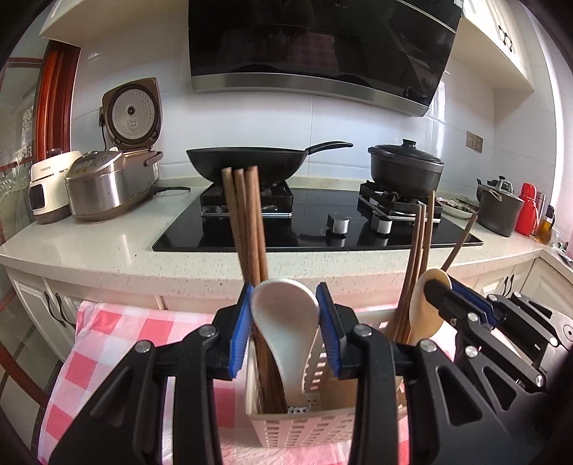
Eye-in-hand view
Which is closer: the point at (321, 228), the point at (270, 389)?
the point at (270, 389)
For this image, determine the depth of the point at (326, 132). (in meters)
0.779 meters
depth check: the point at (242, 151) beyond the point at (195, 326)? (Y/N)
Y
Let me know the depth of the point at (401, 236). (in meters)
0.445 meters
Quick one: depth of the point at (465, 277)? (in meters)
0.380 meters
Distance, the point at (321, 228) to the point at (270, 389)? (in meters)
0.358 meters
